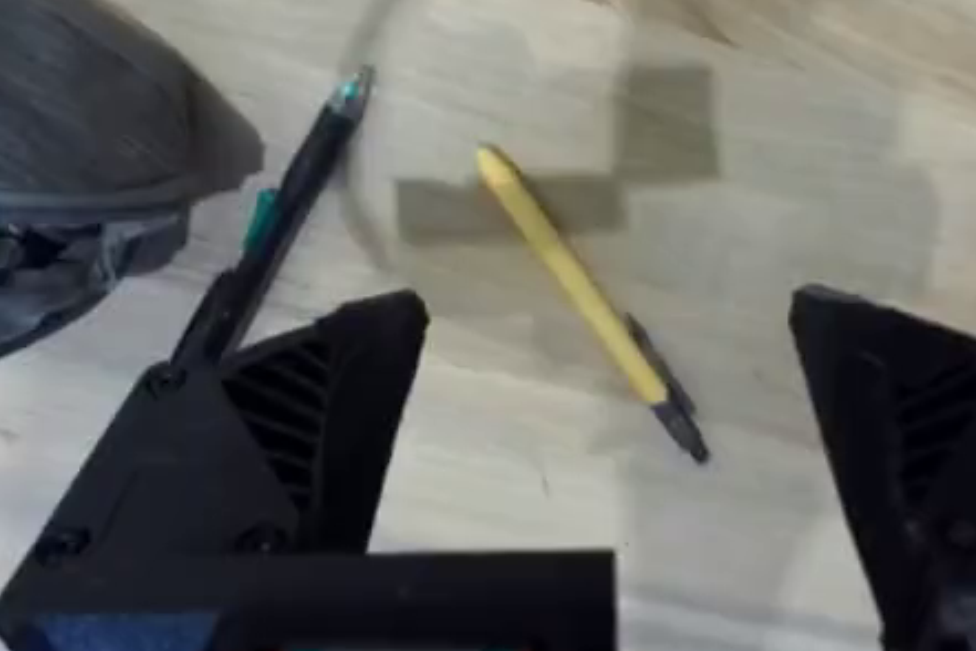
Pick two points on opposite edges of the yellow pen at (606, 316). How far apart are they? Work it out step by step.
Real size ≈ 14.4 cm
Endpoints: (484, 147), (706, 454)
Apparent size = √((706 - 484)² + (454 - 147)²) = 379 px
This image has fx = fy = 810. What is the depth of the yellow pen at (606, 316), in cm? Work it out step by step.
Depth = focal length × real size / apparent size = 810 × 14.4 / 379 = 30.8 cm
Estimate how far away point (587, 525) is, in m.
0.329
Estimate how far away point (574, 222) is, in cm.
28.7
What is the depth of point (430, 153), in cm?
27.6
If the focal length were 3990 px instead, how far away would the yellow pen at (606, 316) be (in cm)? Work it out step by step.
Depth = focal length × real size / apparent size = 3990 × 14.4 / 379 = 151.6 cm
